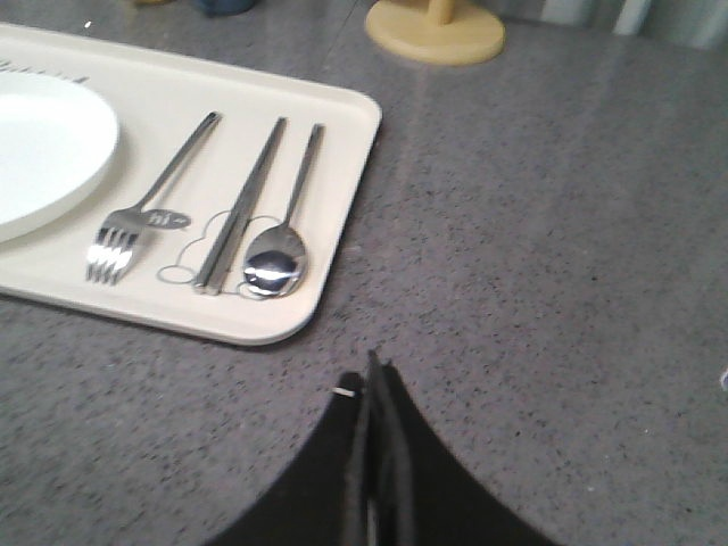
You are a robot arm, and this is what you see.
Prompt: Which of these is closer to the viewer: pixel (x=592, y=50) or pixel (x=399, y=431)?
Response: Should be pixel (x=399, y=431).

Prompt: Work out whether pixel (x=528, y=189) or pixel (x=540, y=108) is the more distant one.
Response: Pixel (x=540, y=108) is farther.

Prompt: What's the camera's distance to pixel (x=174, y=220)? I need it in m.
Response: The depth is 0.362 meters.

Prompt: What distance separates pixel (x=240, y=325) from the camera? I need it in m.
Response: Its depth is about 0.306 meters.

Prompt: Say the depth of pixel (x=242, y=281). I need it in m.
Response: 0.330 meters, roughly.

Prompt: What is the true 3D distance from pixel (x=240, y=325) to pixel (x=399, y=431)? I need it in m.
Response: I get 0.230 meters.

